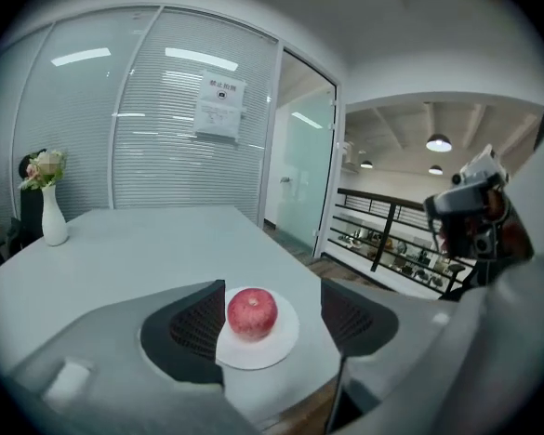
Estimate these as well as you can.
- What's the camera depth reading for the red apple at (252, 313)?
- I'd estimate 0.15 m.
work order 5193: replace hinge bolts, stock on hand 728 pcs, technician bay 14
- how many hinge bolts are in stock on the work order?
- 728 pcs
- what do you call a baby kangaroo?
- a joey
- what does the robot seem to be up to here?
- it looks like the gripper is either picking up or setting down a piece of fruit.
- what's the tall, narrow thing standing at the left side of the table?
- it's a vase with flowers in it.
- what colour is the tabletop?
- white or very pale grey
